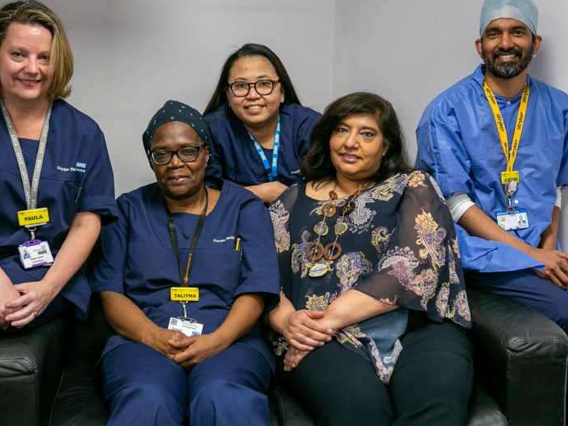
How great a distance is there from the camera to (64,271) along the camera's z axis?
90.3 inches

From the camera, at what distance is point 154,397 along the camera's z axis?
2015mm

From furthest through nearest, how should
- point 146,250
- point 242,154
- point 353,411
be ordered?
point 242,154
point 146,250
point 353,411

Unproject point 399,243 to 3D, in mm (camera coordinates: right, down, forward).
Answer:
(371, 97, 2301)

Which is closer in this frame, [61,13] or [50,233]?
[50,233]

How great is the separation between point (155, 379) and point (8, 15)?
126 centimetres

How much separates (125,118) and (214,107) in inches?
21.0

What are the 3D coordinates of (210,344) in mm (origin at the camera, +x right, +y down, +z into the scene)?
(-229, 409, 2217)

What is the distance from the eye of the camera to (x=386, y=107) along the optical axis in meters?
2.51

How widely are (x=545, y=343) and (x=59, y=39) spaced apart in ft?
5.94

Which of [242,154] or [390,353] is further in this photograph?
[242,154]

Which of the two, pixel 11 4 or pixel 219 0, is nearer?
pixel 11 4

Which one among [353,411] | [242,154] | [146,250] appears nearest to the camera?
[353,411]

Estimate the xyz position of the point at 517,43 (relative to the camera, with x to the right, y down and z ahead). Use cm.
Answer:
(86, -62, 264)

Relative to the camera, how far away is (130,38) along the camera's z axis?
130 inches

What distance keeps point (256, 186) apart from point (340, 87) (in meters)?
1.21

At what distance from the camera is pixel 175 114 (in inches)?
95.7

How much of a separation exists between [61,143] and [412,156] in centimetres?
183

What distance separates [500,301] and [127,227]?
1.30m

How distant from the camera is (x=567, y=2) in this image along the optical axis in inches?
104

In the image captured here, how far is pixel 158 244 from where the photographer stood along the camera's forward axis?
2.42m

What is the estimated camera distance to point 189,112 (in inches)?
97.9

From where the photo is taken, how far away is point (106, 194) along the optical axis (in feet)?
8.02
